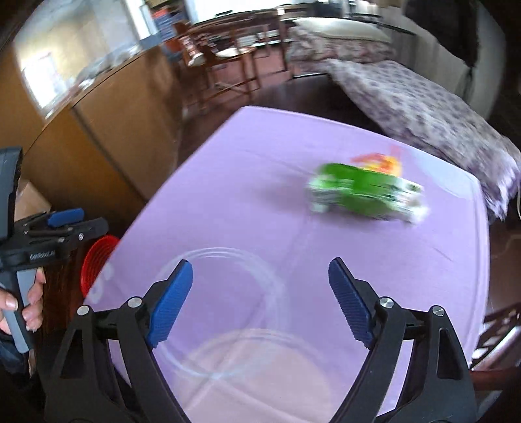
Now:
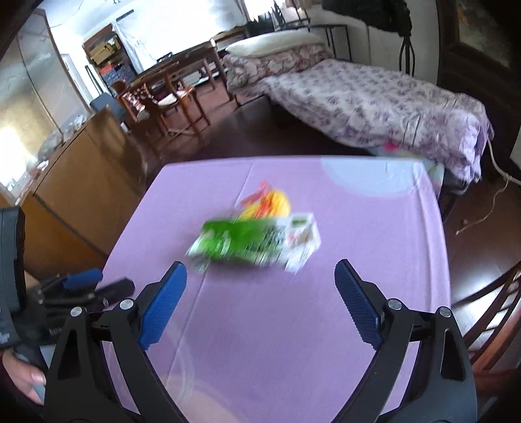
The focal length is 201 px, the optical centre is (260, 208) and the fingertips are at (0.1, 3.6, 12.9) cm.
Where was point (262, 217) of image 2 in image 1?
[384, 173]
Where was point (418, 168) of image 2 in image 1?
[476, 183]
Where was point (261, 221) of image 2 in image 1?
[384, 176]
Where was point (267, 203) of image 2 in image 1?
[386, 163]
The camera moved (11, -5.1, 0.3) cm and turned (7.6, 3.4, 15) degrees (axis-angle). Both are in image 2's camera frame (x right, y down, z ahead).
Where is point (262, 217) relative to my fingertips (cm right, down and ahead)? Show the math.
In image 1: (384, 173)
Lens distortion: too large to triangulate
Estimated depth ≈ 19.1 cm
Right of the camera = (x - centre x) × depth / focal length = (262 - 260) × 19.1 / 201 = 0.2 cm
Down from the camera = (y - centre y) × depth / focal length = (217 - 208) × 19.1 / 201 = 0.9 cm
Offset = (right, down, depth) - fingertips = (0.2, 0.9, 19.1) - (0.1, 3.6, 12.9) = (0.1, -2.7, 6.2) cm
Is that point where the fingertips would close? no
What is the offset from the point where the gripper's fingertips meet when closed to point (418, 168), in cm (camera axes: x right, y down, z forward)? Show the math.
In image 1: (476, 183)
Lens distortion: too large to triangulate
Estimated depth ≈ 21.2 cm
Right of the camera ≈ 22.0 cm
Down from the camera ≈ -5.5 cm
Offset = (right, down, depth) - fingertips = (22.0, -5.5, 21.2) - (0.1, 3.6, 12.9) = (21.9, -9.1, 8.3) cm
Is that point where the fingertips would close? no
